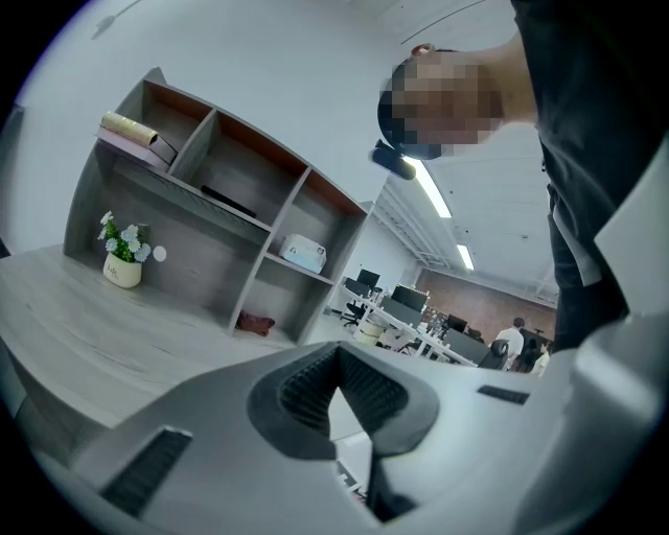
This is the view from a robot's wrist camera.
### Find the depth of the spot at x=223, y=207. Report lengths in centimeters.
31.3 centimeters

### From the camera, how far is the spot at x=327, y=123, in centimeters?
47.0 centimeters

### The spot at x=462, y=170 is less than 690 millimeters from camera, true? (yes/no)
no

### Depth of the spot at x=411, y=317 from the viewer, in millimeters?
2093 millimeters

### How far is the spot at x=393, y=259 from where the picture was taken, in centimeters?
411.6 centimeters

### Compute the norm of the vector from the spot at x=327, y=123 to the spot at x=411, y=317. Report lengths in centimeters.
233.7 centimeters

